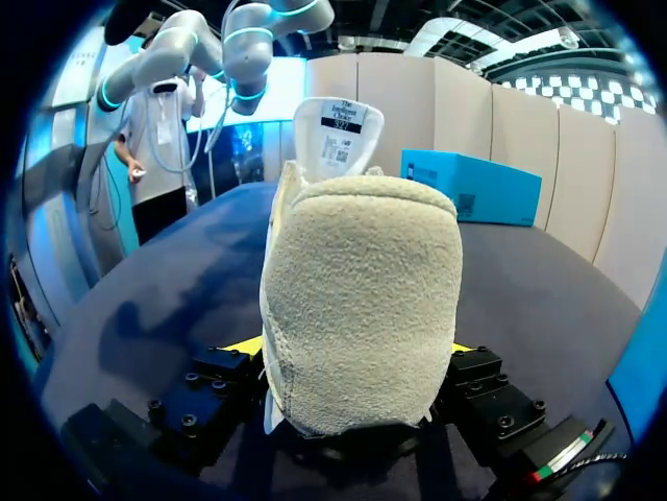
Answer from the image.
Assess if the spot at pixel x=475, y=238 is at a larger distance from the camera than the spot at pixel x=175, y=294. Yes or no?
yes
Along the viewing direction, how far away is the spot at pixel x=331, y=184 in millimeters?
61 millimetres
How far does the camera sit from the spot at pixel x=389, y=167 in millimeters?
1781 millimetres
